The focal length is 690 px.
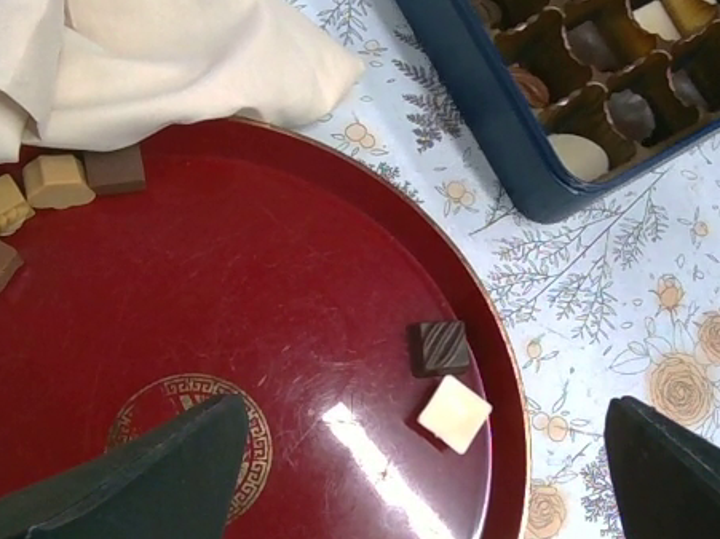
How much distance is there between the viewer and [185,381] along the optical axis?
1.024 ft

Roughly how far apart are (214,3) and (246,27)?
0.062ft

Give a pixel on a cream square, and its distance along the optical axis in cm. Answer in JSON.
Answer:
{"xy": [454, 413], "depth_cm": 31.0}

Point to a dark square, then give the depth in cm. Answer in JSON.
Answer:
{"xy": [439, 348], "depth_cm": 31.9}

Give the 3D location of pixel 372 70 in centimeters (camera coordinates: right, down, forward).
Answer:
(0.8, -10.5, 37.4)

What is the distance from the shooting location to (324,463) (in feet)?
1.021

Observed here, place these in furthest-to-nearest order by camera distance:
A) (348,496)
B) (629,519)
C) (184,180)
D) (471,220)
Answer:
1. (471,220)
2. (184,180)
3. (348,496)
4. (629,519)

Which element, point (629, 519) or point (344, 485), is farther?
point (344, 485)

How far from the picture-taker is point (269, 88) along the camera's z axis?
318mm

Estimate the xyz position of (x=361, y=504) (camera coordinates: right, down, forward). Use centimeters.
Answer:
(0.1, 10.8, 30.8)

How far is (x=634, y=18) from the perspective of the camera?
1.218 feet

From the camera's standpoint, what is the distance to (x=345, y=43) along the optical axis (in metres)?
0.376

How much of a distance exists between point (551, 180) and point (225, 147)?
0.154 metres

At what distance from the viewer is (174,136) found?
0.326 meters

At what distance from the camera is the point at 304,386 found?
319 millimetres

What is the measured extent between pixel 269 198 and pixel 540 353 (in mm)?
157

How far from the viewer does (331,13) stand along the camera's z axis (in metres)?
0.380

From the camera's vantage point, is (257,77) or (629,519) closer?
(629,519)

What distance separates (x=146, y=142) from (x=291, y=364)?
0.392 feet
